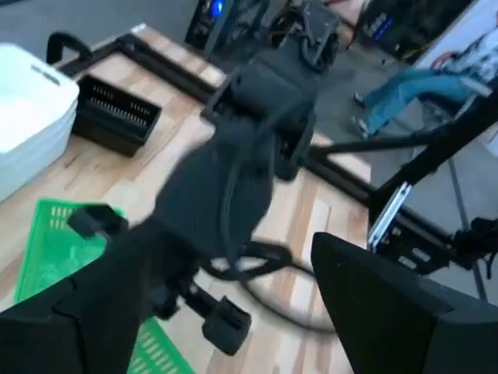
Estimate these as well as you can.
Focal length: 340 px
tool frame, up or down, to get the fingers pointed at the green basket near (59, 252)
Down
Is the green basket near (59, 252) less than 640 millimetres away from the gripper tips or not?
Yes
